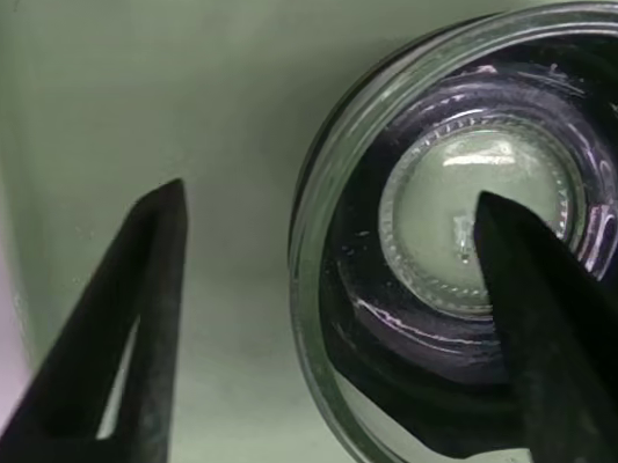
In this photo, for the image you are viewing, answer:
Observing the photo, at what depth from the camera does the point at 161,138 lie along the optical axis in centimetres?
14.5

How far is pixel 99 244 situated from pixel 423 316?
67 mm

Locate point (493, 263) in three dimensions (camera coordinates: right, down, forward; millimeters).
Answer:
(32, 6, 133)

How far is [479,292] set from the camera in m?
0.155

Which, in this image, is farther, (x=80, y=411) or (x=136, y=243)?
(x=136, y=243)

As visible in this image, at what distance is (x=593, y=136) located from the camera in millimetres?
140

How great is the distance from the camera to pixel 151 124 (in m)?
0.145

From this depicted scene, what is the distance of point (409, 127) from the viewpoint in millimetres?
142

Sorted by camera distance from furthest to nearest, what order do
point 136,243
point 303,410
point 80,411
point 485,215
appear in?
point 303,410 → point 485,215 → point 136,243 → point 80,411

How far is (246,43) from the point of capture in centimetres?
14.2

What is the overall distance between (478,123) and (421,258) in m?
0.029

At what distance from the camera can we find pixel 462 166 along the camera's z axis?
5.85 inches

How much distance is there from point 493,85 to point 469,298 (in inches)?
1.70

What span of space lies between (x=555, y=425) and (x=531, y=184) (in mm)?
61

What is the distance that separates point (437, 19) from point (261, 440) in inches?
3.72

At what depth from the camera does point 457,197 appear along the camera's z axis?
0.150 metres

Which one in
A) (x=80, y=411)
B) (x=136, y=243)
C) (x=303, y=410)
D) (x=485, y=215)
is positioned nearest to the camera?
(x=80, y=411)

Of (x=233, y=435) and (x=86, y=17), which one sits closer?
(x=86, y=17)

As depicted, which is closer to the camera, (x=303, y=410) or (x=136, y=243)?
(x=136, y=243)

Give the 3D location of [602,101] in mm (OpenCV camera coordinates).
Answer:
(52, -23, 135)

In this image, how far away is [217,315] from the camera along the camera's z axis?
155 mm

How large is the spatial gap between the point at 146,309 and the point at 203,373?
56mm

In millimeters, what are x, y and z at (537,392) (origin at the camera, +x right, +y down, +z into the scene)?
(33, 23, 110)
